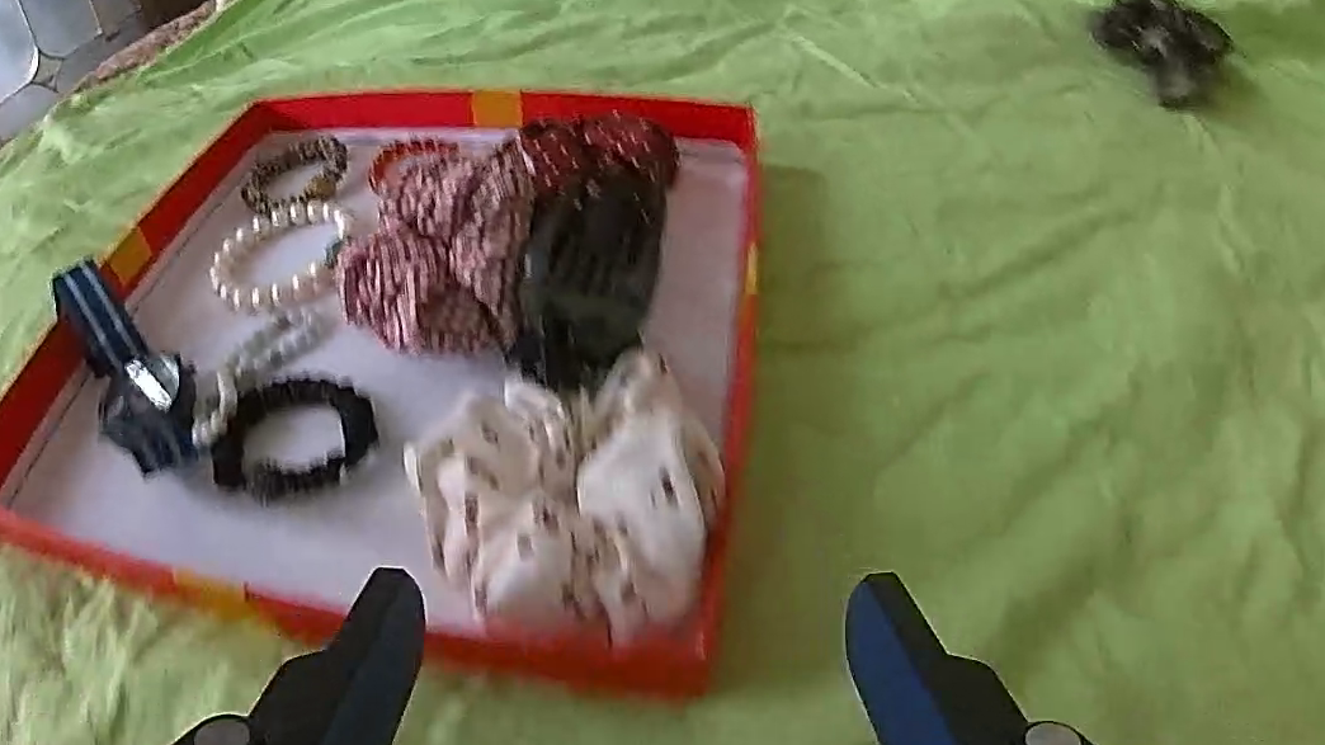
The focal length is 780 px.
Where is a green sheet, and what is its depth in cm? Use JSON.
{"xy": [1093, 392], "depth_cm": 24.3}
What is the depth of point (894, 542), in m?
0.211
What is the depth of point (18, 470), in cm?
22.9
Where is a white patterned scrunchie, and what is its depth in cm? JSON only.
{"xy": [573, 494], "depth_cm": 19.2}
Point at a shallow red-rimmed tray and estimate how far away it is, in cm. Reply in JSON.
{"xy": [734, 392], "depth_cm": 22.8}
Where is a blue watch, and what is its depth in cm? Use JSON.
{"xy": [135, 380], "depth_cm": 24.6}
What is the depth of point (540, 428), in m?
0.204
